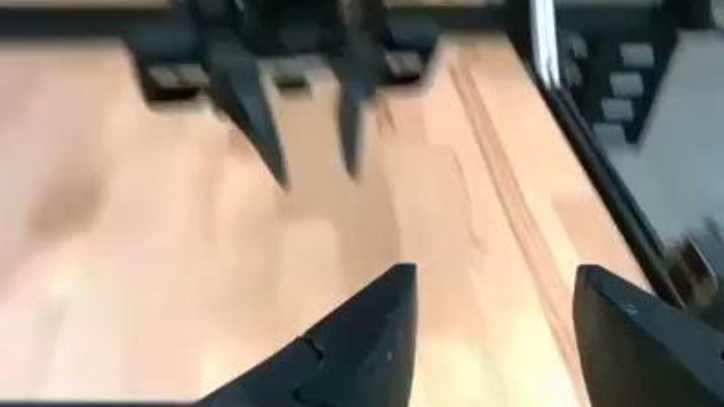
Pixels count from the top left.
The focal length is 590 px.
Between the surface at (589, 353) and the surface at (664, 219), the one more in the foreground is the surface at (589, 353).
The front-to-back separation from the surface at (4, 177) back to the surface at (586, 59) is 222 mm.
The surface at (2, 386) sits 392 mm from the camera.
